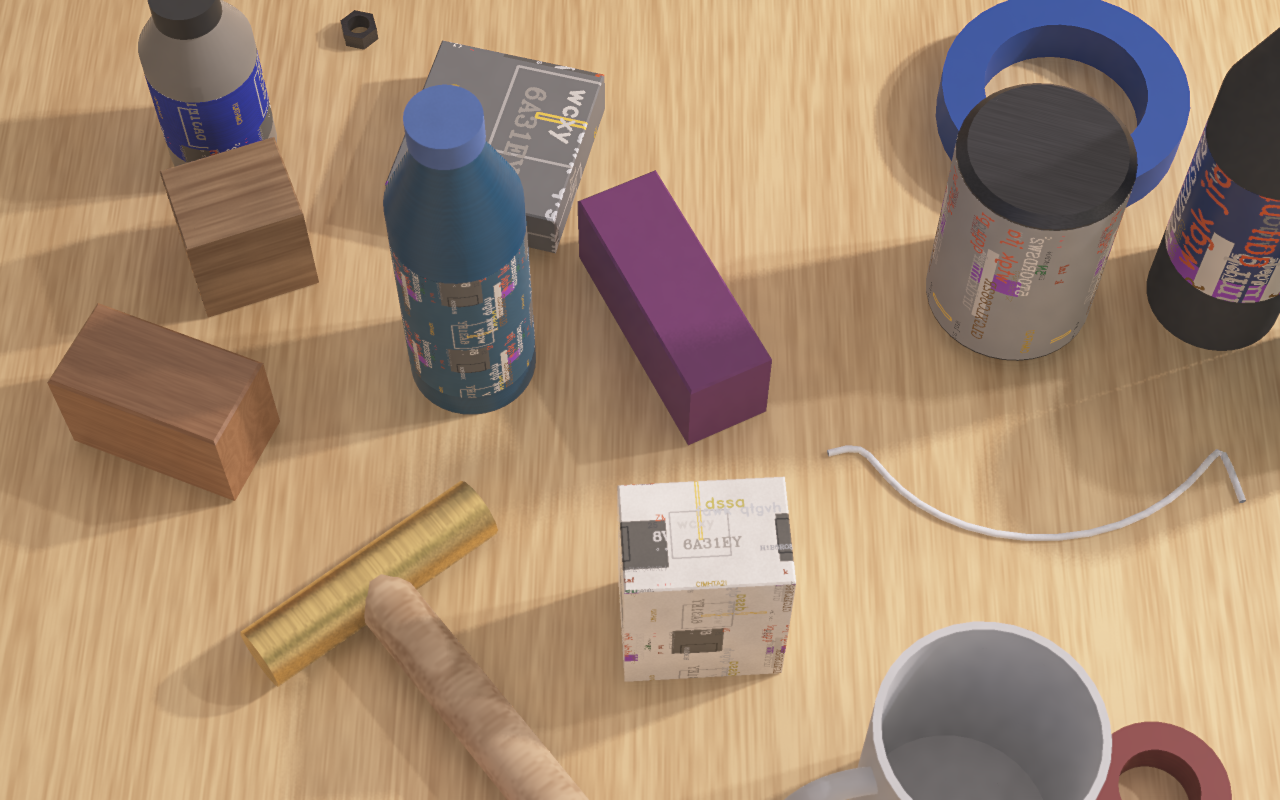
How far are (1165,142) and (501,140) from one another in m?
0.304

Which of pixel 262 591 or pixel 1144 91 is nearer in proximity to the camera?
pixel 262 591

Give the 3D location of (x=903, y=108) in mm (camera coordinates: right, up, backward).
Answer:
(126, 139, -1010)

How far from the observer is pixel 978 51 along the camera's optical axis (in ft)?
3.272

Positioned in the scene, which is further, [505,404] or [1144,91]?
[1144,91]

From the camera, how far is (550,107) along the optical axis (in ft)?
3.202

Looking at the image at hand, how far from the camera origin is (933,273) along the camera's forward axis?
0.933 metres

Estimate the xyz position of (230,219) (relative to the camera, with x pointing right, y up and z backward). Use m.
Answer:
(-0.176, 0.077, -0.909)

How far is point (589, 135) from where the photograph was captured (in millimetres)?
984

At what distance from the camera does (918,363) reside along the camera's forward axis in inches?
37.00

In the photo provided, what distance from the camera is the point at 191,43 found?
91.2cm

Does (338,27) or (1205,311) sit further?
(338,27)

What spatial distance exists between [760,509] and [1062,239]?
17.1 centimetres

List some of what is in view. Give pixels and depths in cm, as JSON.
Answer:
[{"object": "nut", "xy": [357, 22], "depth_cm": 103.0}, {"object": "block", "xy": [165, 401], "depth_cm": 86.9}]

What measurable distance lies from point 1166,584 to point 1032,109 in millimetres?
206

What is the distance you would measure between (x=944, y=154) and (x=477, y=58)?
0.224 m

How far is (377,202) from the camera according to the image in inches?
38.66

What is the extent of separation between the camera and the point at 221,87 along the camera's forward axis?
927 mm
